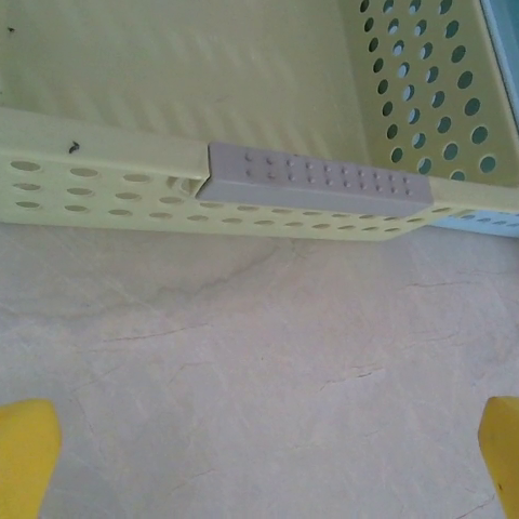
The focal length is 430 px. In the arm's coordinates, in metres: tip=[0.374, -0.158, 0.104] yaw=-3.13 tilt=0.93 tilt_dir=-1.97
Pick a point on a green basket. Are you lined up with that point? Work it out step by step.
Green basket: pixel (88, 146)
Spot straight below the gripper: (162, 423)
Gap right in the image ≈ -0.045 m
Gap up in the image ≈ 0.057 m
Image right, in the arm's axes = (cos(yaw), sin(yaw)) = (cos(-3.13), sin(-3.13)) = (-1.000, -0.012)
Image up, in the arm's axes = (-sin(yaw), cos(yaw)) = (0.012, -1.000)
Move = gap right * image right + gap up * image up = -0.045 * (-1.000, -0.012) + 0.057 * (0.012, -1.000) = (0.046, -0.056) m
Goal = tip + move = (0.374, -0.158) + (0.046, -0.056) = (0.420, -0.214) m
Length of the move = sqrt(0.046^2 + (-0.056)^2) = 0.072 m
Lined up (within 0.02 m)? 0.072 >= 0.02, so no
